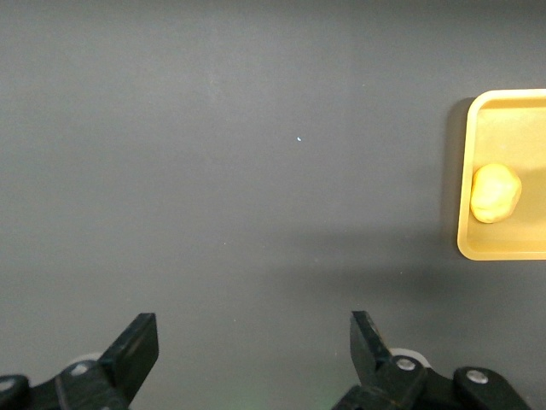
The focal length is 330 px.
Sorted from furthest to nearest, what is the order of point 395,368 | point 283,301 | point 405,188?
point 283,301
point 405,188
point 395,368

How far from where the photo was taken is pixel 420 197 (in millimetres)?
544

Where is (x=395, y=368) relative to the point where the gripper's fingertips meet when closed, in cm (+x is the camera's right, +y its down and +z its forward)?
(4.8, -1.2, -6.0)

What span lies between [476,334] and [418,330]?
0.341 feet

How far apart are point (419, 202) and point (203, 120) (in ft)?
1.239

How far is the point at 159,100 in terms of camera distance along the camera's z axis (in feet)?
1.727

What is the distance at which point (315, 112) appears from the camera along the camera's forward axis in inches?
20.57

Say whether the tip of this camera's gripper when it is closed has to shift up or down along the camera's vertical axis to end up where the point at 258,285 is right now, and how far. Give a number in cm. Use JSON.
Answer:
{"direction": "down", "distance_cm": 7.3}

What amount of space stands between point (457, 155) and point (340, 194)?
0.197m

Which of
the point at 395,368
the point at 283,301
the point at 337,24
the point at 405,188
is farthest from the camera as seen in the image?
the point at 283,301

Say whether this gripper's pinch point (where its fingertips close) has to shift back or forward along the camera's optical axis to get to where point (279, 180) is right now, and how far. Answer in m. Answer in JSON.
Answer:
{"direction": "forward", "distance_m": 0.381}

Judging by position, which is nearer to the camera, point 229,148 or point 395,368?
point 395,368

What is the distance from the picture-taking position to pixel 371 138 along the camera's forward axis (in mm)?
528

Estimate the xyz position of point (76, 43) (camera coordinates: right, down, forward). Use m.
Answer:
(-0.312, -0.259, 0.513)

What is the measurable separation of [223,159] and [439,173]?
353mm

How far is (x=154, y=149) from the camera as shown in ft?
1.777

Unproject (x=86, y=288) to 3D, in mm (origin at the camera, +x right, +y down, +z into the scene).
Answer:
(-343, 144, 595)

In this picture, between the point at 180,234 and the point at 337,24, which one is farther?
the point at 180,234

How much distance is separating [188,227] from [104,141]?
0.648ft

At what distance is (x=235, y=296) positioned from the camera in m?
0.589

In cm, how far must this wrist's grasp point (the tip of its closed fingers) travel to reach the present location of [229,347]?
49.1

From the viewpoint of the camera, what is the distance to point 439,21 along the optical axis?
49.1 centimetres

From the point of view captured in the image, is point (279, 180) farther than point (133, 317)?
No

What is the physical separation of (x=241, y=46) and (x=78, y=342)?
1.985 feet

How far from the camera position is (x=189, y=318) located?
23.62 inches

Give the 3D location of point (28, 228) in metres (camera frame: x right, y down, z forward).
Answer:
(-0.434, 0.035, 0.576)

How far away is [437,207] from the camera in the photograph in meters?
0.547
